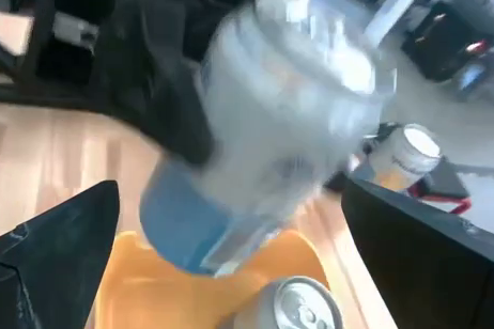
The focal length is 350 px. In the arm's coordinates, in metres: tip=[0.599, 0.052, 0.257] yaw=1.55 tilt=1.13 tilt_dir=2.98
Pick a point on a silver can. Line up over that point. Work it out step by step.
Silver can: pixel (292, 307)
Going straight down, the gripper lands at: (189, 275)
Error right in the image ≈ 0.097 m
Error up in the image ≈ 0.019 m, after correcting for the viewing angle (in raw pixels, the point is below the landing spot)
Image right, in the arm's axes = (cos(yaw), sin(yaw)) = (cos(1.55), sin(1.55)) = (0.021, 1.000)
Image up, in the arm's axes = (-sin(yaw), cos(yaw)) = (-1.000, 0.021)
Move = error right × image right + error up × image up = 0.097 × (0.021, 1.000) + 0.019 × (-1.000, 0.021) = (-0.017, 0.097) m
New position = tip + move = (0.599, 0.052) + (-0.017, 0.097) = (0.582, 0.149) m
Length of the move = √((-0.017)² + 0.097²) = 0.098 m
Lined up already (within 0.02 m)? 0.098 ≥ 0.02, so no
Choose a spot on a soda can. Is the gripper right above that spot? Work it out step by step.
Soda can: pixel (404, 158)
Going straight down, the gripper lands at: (189, 275)
Error right in the image ≈ 0.300 m
Error up in the image ≈ 0.221 m
Image right, in the arm's axes = (cos(yaw), sin(yaw)) = (cos(1.55), sin(1.55)) = (0.021, 1.000)
Image up, in the arm's axes = (-sin(yaw), cos(yaw)) = (-1.000, 0.021)
Move = error right × image right + error up × image up = 0.300 × (0.021, 1.000) + 0.221 × (-1.000, 0.021) = (-0.215, 0.305) m
New position = tip + move = (0.599, 0.052) + (-0.215, 0.305) = (0.384, 0.357) m
Length of the move = √((-0.215)² + 0.305²) = 0.373 m
Lined up (within 0.02 m)? 0.373 ≥ 0.02, so no
